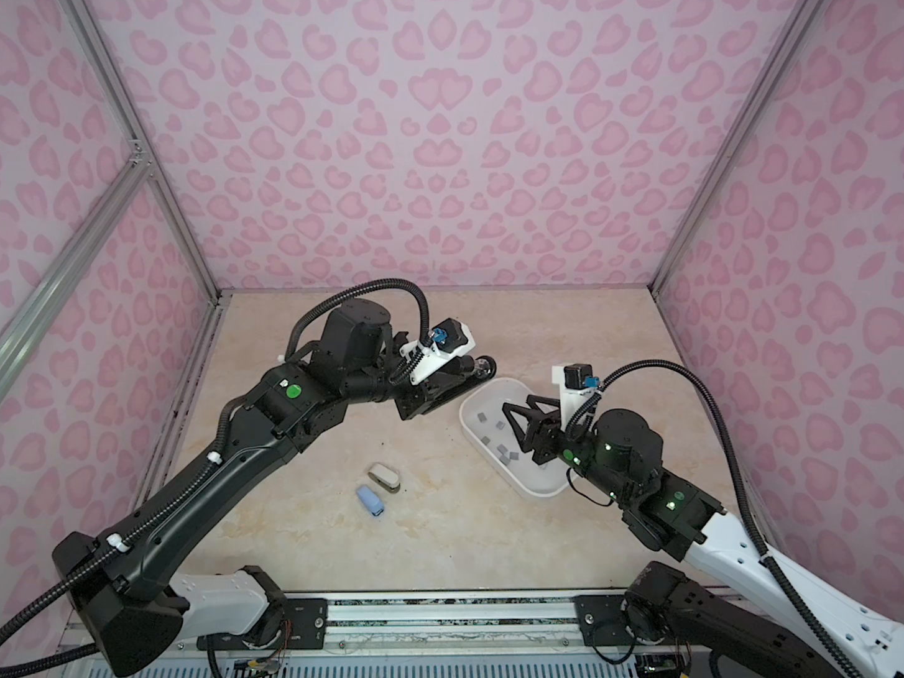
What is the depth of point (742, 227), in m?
0.957
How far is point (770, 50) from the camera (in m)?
0.827
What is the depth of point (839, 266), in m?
0.752
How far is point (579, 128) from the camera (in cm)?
95.1
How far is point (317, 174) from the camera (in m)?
1.020
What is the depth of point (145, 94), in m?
0.883
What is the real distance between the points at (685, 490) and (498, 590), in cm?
38.5
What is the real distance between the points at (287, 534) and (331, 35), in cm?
89.7
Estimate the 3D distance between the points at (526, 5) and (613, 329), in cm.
72.7
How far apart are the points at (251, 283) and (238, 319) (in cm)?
11.9
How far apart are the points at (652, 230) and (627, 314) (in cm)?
21.3
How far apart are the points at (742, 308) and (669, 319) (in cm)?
25.4
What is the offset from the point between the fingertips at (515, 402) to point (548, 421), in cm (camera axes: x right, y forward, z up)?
2.7, -8.2, -1.4
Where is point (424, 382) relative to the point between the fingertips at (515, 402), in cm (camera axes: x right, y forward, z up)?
-15.0, -16.7, 5.1
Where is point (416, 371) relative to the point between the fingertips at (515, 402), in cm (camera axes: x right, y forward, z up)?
-15.9, -17.3, 6.4
